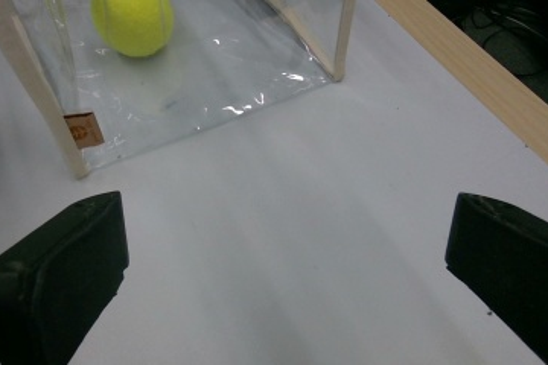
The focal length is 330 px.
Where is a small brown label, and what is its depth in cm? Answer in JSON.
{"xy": [82, 131], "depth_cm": 21.8}
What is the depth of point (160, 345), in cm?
20.0
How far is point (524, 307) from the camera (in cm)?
6.9
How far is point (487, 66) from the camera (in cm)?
37.9
